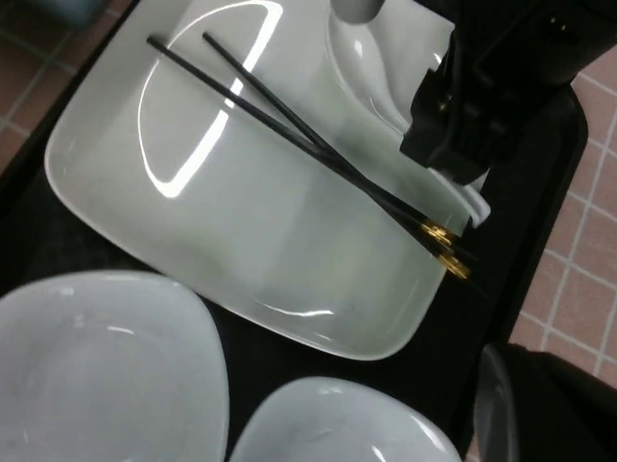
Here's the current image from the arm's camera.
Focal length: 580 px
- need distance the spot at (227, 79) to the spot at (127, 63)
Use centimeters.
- 6.1 centimeters
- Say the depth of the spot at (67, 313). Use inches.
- 12.2 inches
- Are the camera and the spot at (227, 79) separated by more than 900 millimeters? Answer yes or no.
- No
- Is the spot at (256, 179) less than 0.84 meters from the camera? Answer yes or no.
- Yes
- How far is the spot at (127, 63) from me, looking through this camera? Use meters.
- 0.357 meters
